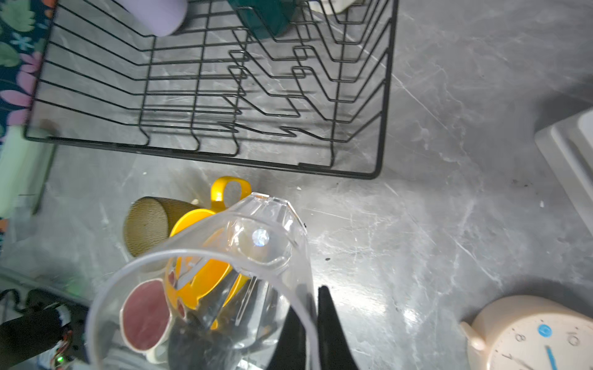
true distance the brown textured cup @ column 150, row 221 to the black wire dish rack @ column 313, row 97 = 10.3 inches.
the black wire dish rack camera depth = 11.9 inches.
